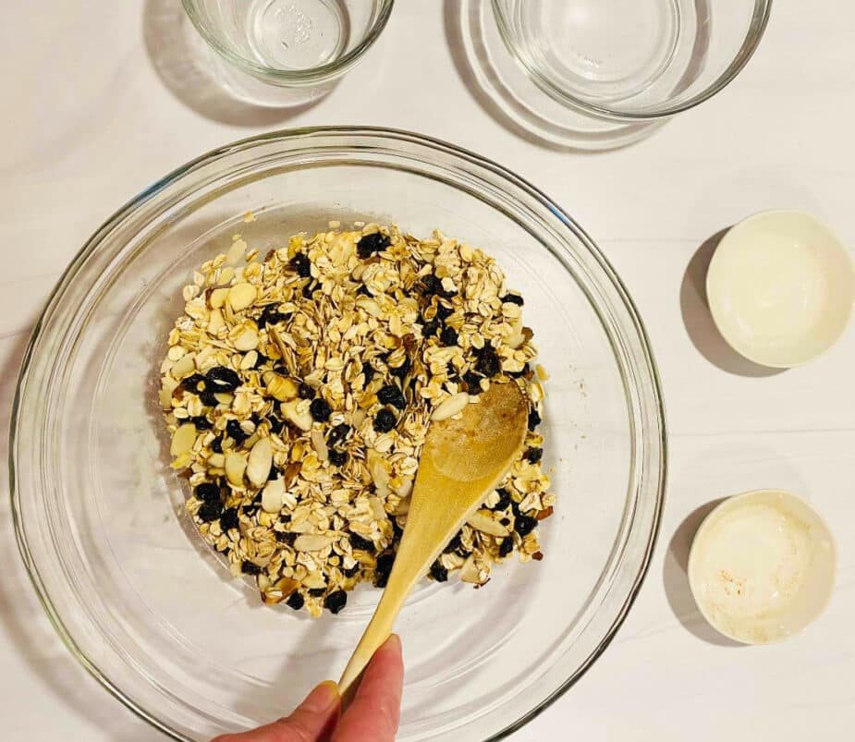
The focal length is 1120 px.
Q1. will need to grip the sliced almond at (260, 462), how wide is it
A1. It measures about 0.9 cm.

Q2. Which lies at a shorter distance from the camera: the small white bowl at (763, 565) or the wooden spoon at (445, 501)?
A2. The wooden spoon is closer.

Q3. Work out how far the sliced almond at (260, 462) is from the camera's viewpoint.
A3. It's 44.9 cm away.

